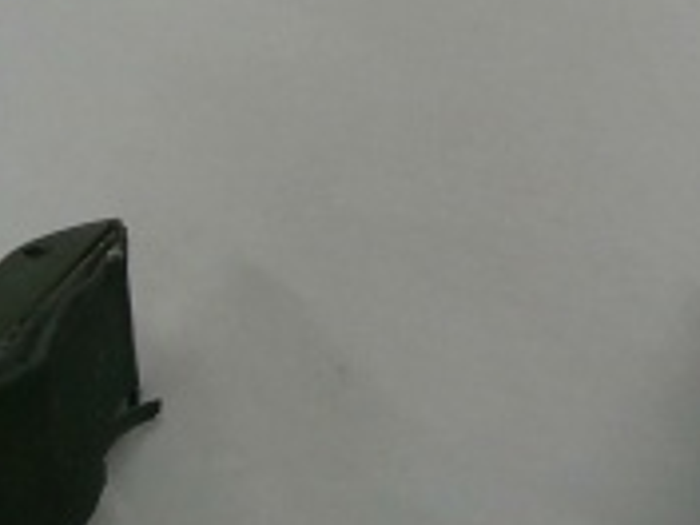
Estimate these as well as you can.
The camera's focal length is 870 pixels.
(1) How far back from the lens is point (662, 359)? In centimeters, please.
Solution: Estimated at 10.9 centimeters.
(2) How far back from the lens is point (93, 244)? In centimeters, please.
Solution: Estimated at 8.4 centimeters.
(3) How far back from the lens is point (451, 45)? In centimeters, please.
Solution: Estimated at 13.0 centimeters.
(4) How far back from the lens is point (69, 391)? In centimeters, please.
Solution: Estimated at 7.5 centimeters.
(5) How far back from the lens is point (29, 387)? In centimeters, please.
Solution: Estimated at 6.8 centimeters.
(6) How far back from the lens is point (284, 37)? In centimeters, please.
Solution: Estimated at 13.1 centimeters.
